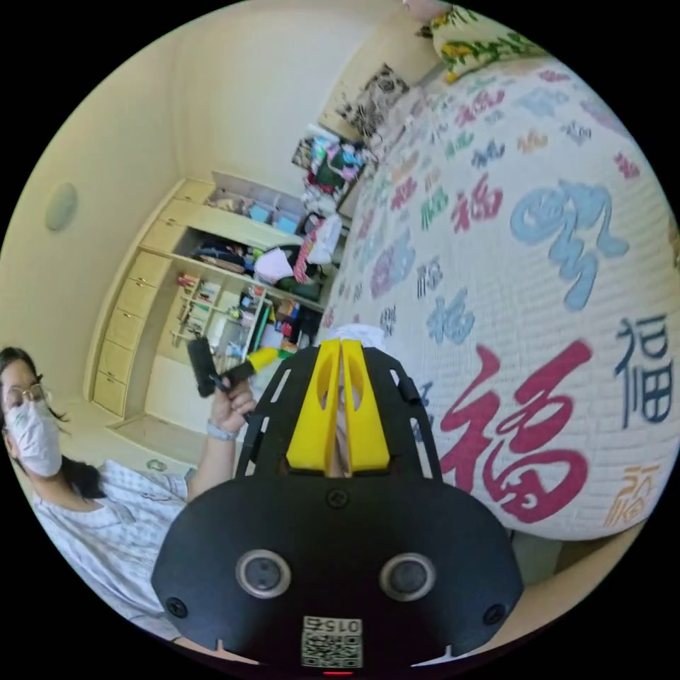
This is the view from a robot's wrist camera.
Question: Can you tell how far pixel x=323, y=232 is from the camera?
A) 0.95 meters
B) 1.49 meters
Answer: B) 1.49 meters

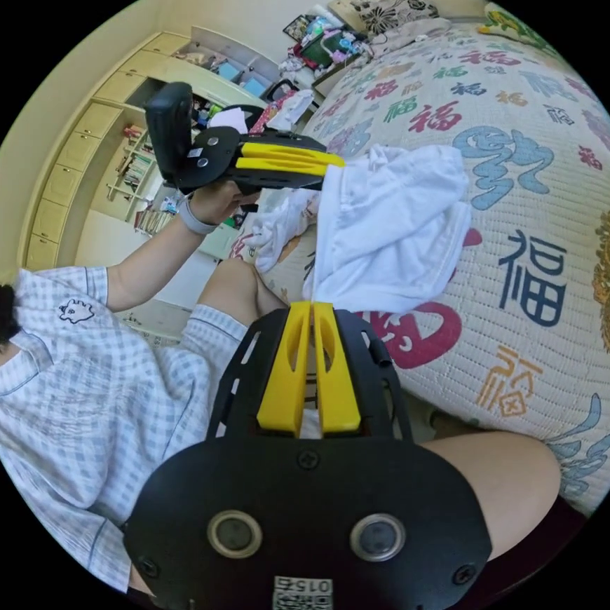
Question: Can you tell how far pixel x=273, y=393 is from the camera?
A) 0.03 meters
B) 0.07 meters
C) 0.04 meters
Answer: B) 0.07 meters

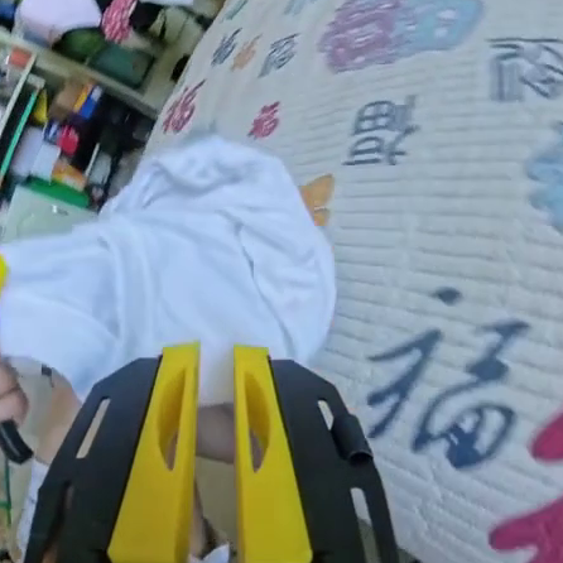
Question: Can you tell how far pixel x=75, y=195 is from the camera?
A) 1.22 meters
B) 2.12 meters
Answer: B) 2.12 meters

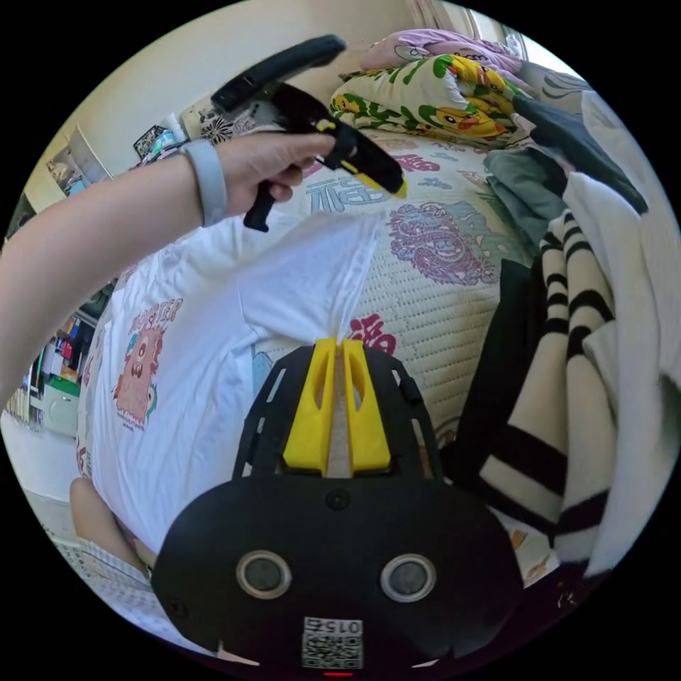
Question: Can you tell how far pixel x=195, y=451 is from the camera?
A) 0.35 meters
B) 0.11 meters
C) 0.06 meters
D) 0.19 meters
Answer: D) 0.19 meters

